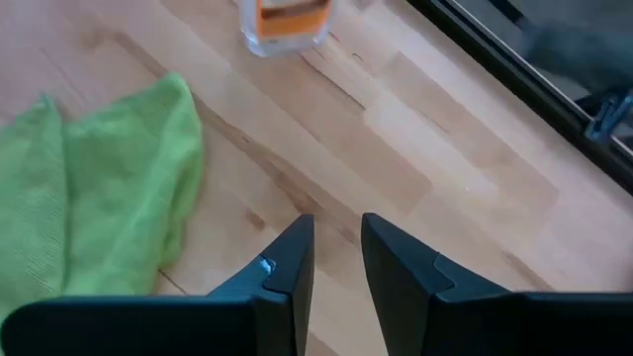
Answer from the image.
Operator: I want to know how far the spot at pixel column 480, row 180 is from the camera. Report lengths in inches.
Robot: 12.6
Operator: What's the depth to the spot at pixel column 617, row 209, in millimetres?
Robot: 337
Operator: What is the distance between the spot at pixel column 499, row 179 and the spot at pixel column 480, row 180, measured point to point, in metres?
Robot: 0.022
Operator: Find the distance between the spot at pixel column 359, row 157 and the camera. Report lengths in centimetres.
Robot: 30.8
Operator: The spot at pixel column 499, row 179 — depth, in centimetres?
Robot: 32.5
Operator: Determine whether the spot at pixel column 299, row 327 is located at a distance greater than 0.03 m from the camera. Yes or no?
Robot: Yes
